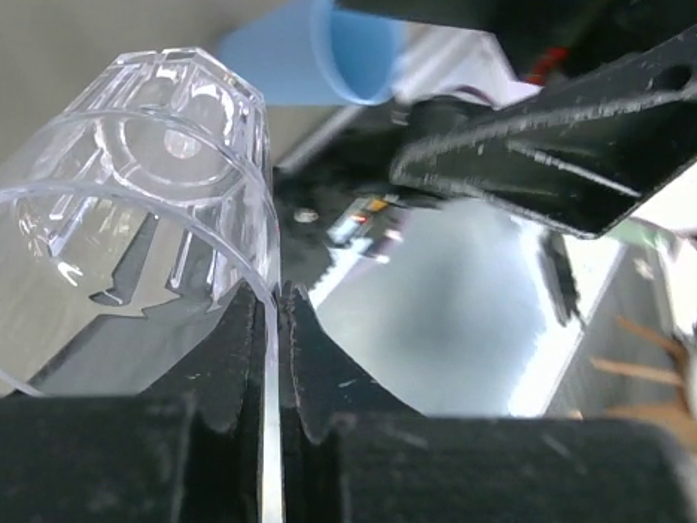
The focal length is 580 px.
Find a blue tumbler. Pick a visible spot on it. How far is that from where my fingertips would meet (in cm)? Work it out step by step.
Where the fingertips would meet: at (272, 296), depth ≈ 14.9 cm
Blue tumbler: at (312, 52), depth ≈ 37.4 cm
Ahead = object depth - fingertip depth = 37.4 - 14.9 = 22.5 cm
Right of the fingertips ≈ 2.7 cm
Down from the fingertips ≈ -12.7 cm
Total distance = sqrt(ahead^2 + right^2 + down^2) = sqrt(22.5^2 + 2.7^2 + (-12.7)^2) = 26.0 cm
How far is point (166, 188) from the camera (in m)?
0.12
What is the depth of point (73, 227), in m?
0.17
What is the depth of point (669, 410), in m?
3.45
